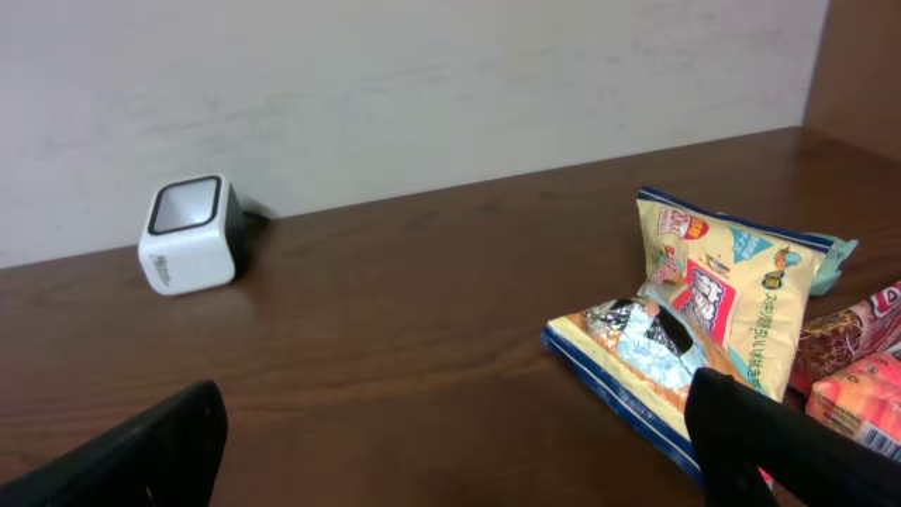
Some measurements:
**tcp to the teal packet at [842, 247] along the approach axis, how far
Answer in inches. No need to be exact. Digits only.**
10

**Tell me whether the yellow chip bag at [711, 316] sits left of the fingers. Answer yes or no.**
No

**Would a 4 inches advance of the TCP along its approach vector fall short of the yellow chip bag at [711, 316]? Answer yes or no.**
Yes

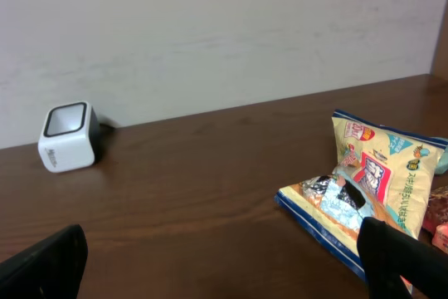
**tcp to the yellow chip bag at [377, 186] along the approach axis, how far
Answer in inches. No need to be exact. Digits only.**
7

**Tell me whether the yellow chip bag at [377, 186] sits left of the fingers. Answer yes or no.**
No

